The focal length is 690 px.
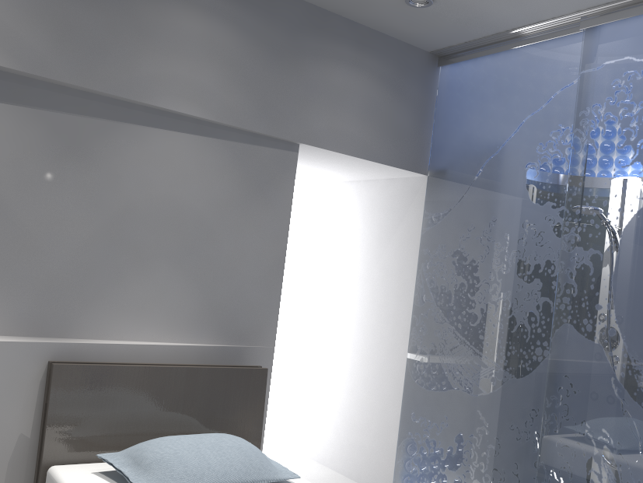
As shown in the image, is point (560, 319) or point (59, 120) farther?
point (560, 319)

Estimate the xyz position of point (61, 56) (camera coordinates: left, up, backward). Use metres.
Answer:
(1.11, 0.79, -2.94)

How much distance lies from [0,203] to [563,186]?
261cm

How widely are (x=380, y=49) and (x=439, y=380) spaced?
1946 mm

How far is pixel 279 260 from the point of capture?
145 inches

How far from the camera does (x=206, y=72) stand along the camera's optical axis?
335cm

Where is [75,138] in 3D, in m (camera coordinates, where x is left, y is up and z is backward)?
(1.09, 0.46, -3.06)

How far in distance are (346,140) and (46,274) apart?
69.2 inches

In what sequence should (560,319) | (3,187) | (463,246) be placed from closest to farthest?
1. (3,187)
2. (560,319)
3. (463,246)

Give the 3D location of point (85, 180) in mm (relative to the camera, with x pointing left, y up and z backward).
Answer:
(1056, 274, -3084)

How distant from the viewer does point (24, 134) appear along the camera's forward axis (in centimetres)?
293

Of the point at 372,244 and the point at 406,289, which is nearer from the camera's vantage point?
the point at 406,289

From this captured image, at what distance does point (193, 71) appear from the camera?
10.9ft

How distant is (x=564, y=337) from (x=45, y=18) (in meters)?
2.73

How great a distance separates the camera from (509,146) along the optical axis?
376 centimetres

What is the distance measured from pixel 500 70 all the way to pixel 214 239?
6.10ft

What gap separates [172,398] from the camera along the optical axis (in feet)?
10.2

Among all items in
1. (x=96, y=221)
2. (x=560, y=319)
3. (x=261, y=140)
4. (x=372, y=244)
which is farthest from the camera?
(x=372, y=244)

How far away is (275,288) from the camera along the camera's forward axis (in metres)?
3.67

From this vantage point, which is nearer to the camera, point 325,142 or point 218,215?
point 218,215

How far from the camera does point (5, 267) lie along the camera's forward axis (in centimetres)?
290

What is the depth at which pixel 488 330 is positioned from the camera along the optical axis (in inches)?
146

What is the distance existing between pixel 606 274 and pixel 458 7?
1520mm
